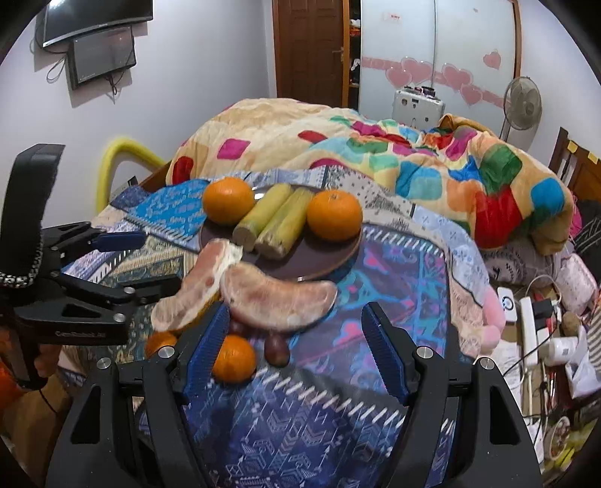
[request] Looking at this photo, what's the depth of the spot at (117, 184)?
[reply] About 102.4cm
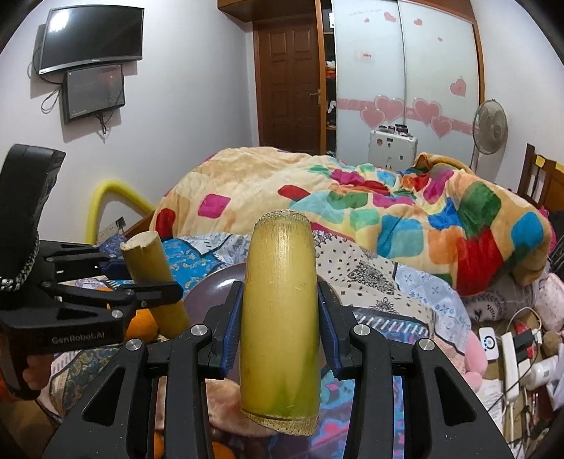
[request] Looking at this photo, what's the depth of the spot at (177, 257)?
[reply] About 35.7cm
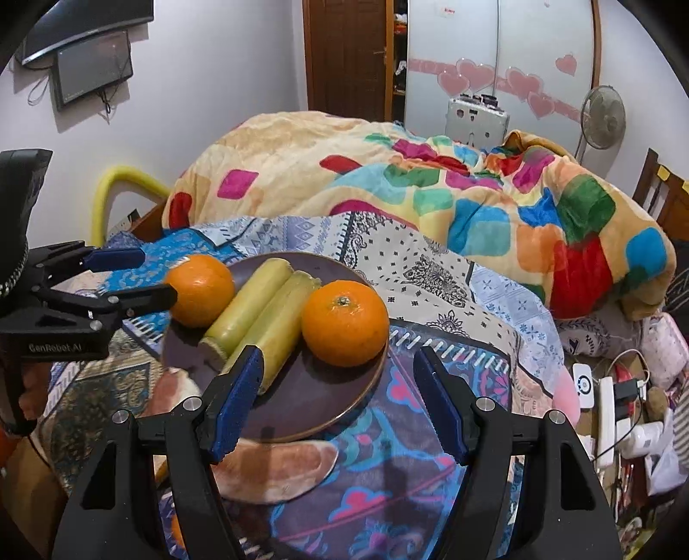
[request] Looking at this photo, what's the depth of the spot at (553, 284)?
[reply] About 33.9cm
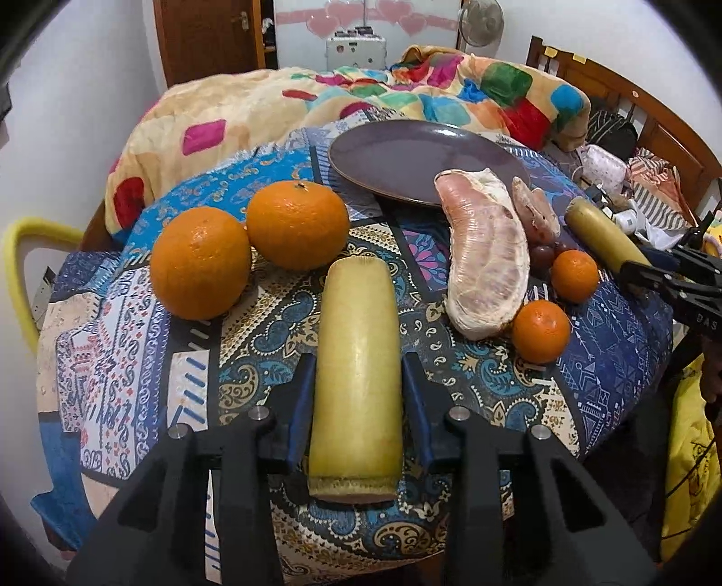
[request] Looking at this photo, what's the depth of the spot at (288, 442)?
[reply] About 6.9cm
